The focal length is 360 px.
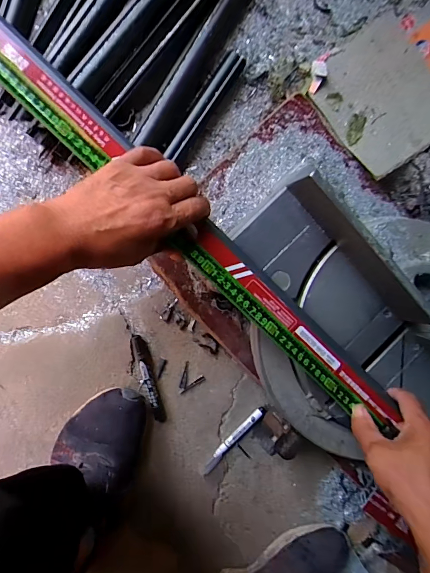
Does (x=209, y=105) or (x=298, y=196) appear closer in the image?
(x=298, y=196)

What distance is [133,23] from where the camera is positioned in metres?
0.448

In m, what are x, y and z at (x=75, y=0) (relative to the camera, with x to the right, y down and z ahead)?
(-0.173, -0.354, 0.448)

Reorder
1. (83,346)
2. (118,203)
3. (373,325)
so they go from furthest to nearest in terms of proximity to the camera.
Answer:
(83,346)
(373,325)
(118,203)

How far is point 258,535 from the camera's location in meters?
0.580

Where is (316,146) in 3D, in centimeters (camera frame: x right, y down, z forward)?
(14.2, -19.6, 50.6)

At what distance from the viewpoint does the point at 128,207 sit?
327 mm

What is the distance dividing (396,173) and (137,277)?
0.399 m

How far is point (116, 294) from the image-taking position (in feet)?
1.699

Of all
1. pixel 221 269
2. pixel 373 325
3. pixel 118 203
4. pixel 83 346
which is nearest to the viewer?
pixel 118 203

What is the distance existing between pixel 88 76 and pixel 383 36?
0.418 meters

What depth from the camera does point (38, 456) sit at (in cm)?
52.1

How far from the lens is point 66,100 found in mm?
357

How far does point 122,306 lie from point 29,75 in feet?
0.958

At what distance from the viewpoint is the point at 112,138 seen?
367mm

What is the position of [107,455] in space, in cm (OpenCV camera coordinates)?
(-14.3, 22.5, 48.2)

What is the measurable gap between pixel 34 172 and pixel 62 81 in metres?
0.163

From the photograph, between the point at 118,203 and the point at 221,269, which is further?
the point at 221,269

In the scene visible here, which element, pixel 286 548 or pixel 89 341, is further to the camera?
pixel 286 548

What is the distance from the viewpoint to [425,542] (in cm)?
31.1

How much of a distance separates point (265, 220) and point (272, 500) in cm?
45.7

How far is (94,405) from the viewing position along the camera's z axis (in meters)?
0.500

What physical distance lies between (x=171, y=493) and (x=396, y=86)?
0.690 m
